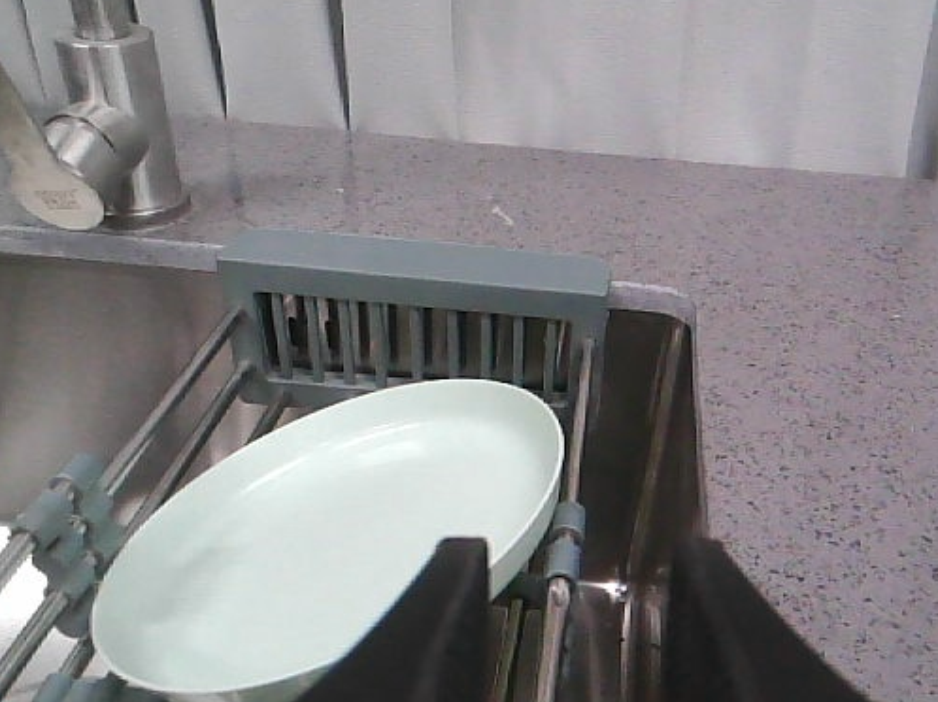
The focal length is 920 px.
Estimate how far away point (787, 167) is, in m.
0.628
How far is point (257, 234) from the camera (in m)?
0.491
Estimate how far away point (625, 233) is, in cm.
52.6
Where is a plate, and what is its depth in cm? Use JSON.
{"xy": [342, 525], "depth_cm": 38.8}
